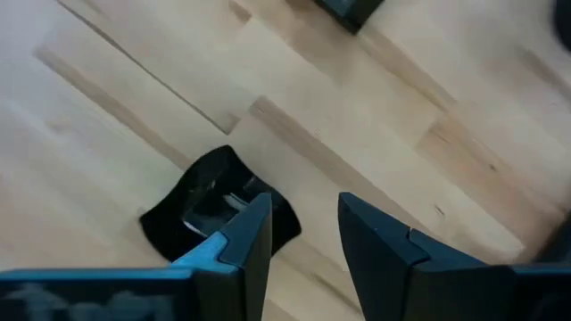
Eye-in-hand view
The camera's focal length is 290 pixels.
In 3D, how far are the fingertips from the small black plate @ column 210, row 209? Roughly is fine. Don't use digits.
Twelve centimetres.

